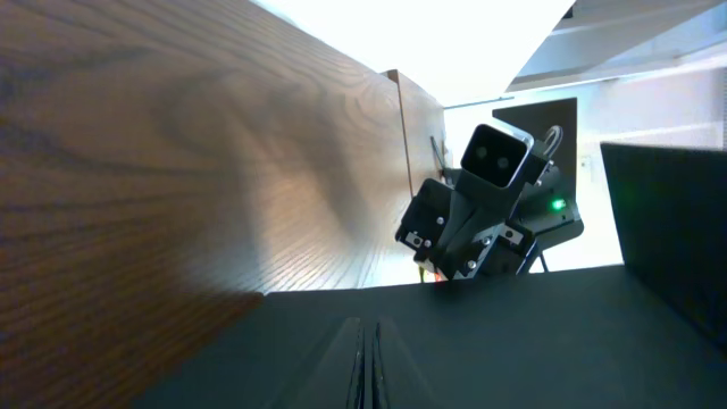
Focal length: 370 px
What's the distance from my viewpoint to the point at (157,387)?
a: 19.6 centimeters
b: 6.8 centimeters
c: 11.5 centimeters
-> a
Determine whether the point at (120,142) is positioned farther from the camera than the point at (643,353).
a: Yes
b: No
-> a
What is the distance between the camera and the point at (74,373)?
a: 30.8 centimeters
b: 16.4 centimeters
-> b
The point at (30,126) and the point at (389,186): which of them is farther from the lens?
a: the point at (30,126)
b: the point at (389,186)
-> b
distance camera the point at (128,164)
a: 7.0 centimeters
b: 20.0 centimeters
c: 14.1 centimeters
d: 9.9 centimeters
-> b
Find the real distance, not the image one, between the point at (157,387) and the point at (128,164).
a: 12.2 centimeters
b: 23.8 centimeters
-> a
